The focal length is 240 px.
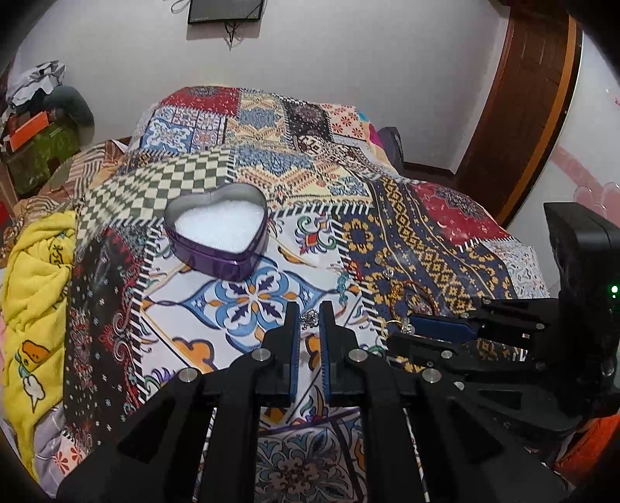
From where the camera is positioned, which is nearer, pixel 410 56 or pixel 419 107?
pixel 410 56

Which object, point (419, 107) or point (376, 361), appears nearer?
point (376, 361)

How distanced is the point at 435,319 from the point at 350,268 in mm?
109

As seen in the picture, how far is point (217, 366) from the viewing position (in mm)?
133

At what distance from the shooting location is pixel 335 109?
0.723m

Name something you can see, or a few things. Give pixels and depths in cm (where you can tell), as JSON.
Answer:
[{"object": "small silver ornament", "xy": [309, 319], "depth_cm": 18.3}, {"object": "purple heart-shaped tin", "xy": [216, 236], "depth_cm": 18.9}, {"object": "patterned bedspread", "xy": [247, 302], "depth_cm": 17.9}, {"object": "yellow blanket", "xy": [34, 271]}]

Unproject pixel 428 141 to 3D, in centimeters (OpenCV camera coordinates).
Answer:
(99.4, -91.2, 169.0)

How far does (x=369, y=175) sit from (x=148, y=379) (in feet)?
1.266

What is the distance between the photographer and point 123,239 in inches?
7.52

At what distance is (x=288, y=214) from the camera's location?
10.16 inches

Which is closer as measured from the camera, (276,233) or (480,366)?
(480,366)

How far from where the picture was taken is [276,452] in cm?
10.1

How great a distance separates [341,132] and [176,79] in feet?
3.615

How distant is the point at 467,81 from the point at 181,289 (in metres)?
2.247

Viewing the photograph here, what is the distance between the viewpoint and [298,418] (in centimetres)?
12.1

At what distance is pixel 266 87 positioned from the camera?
45.85 inches

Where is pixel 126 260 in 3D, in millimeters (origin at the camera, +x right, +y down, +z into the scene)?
(-180, 11, 182)

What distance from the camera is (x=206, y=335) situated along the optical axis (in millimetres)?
148
